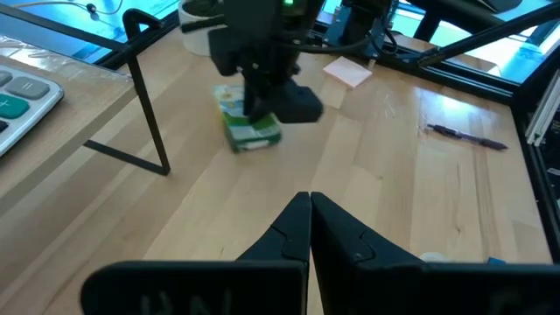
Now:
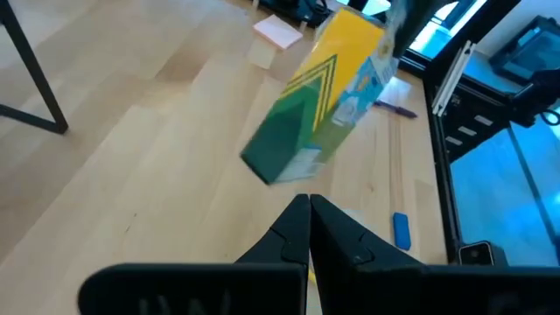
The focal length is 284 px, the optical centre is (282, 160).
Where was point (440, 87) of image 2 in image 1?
[534, 113]
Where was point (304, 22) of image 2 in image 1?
[373, 60]
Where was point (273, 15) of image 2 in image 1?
[341, 57]
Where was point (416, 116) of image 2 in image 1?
[506, 148]
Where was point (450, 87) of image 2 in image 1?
[548, 113]
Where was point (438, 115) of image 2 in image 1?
[535, 144]
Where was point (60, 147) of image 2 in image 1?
[164, 187]
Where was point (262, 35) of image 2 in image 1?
[332, 76]
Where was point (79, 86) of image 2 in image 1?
[178, 134]
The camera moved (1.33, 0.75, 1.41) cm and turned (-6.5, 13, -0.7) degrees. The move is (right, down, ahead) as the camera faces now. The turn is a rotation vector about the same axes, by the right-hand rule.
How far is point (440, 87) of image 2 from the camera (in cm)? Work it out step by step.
In image 1: (534, 113)
Lens distortion: small
Corrected for the turn = (534, 113) rotated by (6.5, -13, 0.7) degrees = (441, 91)
Shift in y = 91 - 87 = 4 px, too small to triangulate
Depth by eye ≈ 60.5 cm
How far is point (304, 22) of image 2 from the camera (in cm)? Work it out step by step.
In image 1: (373, 60)
Lens distortion: small
Corrected for the turn = (373, 60) rotated by (6.5, -13, 0.7) degrees = (310, 28)
Shift in x = 310 - 304 = 6 px, too small to triangulate
Depth by eye ≈ 58.6 cm
